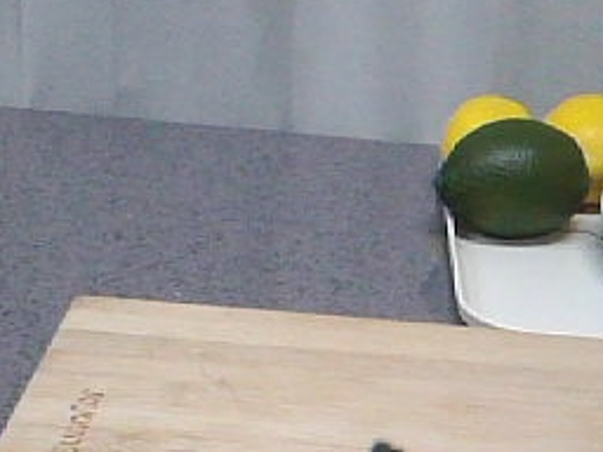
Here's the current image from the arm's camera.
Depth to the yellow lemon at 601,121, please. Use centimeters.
70.7 centimeters
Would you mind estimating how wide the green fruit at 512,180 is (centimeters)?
8.5 centimeters
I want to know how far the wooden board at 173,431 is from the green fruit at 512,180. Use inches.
11.2 inches
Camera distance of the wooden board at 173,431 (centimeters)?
43.4 centimeters
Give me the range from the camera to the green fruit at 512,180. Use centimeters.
63.8 centimeters
